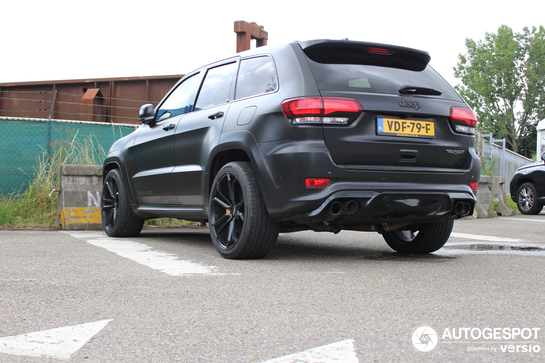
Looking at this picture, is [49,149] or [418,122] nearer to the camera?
[418,122]

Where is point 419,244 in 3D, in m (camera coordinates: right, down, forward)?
(1.34, 0.57, 4.79)

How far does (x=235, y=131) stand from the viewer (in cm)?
423

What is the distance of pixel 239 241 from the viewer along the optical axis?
4.13 metres

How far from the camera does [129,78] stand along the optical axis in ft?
50.6

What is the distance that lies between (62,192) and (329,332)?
19.7ft

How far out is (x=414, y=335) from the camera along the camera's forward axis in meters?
2.20

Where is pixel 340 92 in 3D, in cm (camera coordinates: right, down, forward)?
(49, -64, 381)

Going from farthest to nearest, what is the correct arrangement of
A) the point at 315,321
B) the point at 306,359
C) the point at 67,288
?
the point at 67,288
the point at 315,321
the point at 306,359

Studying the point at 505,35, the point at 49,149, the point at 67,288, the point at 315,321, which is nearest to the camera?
the point at 315,321

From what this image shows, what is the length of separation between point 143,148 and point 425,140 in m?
3.18

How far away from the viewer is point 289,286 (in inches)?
126

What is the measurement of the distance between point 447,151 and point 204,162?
2050 millimetres

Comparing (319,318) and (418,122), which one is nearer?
(319,318)

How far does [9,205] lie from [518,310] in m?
7.42

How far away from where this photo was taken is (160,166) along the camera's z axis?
5.48 meters

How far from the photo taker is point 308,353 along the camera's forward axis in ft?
6.60

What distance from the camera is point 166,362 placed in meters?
1.94

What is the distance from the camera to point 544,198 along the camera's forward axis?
1199 cm

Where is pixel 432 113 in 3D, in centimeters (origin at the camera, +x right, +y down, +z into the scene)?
(122, -52, 403)

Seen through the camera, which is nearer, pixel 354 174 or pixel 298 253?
pixel 354 174

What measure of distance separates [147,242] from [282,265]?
225 cm

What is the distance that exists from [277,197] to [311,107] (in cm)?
69
